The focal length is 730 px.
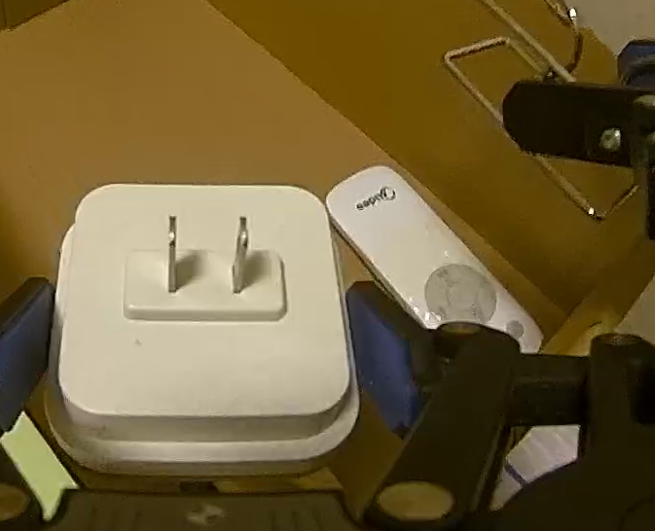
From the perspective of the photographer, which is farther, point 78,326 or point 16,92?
point 16,92

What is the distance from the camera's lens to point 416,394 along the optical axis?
0.109 metres

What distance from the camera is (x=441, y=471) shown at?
0.241ft

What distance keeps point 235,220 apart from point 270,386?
37mm

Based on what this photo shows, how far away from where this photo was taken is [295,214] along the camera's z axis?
5.70 inches

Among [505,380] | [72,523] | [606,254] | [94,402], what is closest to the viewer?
[72,523]

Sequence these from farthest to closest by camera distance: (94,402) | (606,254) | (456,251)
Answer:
(456,251) > (606,254) > (94,402)

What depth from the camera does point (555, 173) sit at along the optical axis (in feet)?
0.914

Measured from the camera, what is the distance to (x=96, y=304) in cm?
12.5

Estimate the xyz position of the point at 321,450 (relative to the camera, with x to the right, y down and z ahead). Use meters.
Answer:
(0.000, 0.032, 0.124)

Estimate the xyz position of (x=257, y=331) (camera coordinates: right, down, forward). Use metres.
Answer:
(-0.012, 0.012, 0.127)

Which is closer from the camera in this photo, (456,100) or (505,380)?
(505,380)

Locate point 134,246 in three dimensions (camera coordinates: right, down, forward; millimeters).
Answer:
(-36, -3, 134)

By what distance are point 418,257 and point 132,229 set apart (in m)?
0.190

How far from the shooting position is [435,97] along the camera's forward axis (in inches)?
12.11

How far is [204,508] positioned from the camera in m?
0.065

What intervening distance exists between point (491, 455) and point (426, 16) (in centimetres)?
23.7

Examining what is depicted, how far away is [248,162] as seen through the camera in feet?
1.115

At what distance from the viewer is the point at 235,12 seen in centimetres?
38.1

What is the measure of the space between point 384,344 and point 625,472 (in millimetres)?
56

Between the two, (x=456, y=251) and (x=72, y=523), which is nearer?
(x=72, y=523)

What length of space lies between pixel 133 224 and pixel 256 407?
0.150 ft

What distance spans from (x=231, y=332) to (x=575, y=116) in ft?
0.306
